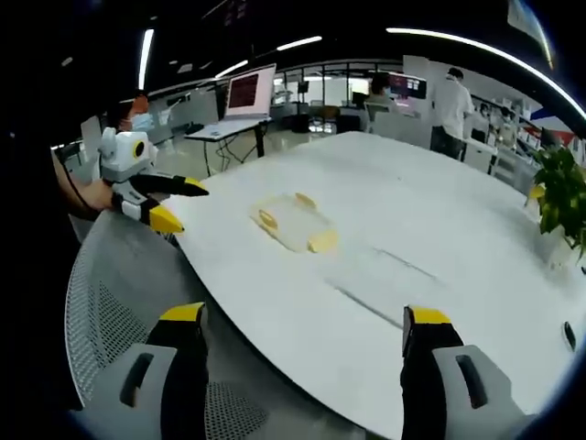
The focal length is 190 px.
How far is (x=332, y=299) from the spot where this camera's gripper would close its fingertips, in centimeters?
13.3

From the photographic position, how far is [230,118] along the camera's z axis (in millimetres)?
826

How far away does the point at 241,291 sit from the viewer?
26.1 cm

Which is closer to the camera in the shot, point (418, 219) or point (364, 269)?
point (364, 269)

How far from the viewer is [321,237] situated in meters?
0.346

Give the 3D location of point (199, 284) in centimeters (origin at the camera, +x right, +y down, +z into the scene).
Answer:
(-16.8, 10.2, 28.0)

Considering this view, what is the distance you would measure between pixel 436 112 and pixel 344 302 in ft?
8.862

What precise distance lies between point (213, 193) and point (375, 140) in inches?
35.02

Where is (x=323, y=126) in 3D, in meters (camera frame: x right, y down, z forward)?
(0.559, -2.343, 4.326)

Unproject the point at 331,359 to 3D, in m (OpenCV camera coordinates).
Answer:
(0.036, 0.156, 0.181)

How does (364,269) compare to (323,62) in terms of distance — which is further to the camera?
(323,62)

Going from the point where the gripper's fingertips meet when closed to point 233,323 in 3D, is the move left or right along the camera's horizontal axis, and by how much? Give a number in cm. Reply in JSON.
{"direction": "left", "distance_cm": 10.2}

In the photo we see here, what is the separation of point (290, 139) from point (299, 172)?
3819mm

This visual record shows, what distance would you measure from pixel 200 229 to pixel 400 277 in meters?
0.394

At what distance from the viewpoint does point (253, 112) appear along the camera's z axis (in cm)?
71.9

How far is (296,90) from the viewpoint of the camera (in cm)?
445.0

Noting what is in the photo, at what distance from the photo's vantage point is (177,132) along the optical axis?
3972mm

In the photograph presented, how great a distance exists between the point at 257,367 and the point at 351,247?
0.237 m

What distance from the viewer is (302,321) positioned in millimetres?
224

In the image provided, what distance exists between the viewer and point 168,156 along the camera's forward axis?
3720 millimetres

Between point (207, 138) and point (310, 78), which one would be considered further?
point (310, 78)

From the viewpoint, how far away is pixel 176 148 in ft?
12.995

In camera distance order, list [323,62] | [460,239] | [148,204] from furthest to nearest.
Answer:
[323,62], [460,239], [148,204]

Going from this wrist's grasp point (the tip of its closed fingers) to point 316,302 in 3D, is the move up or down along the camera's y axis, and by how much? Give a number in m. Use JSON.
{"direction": "down", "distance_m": 0.051}

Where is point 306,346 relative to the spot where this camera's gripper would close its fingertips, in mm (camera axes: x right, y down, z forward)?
(-5, 90, 68)

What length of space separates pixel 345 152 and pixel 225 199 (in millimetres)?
526

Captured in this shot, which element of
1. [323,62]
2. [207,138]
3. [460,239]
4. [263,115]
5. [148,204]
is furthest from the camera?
[323,62]
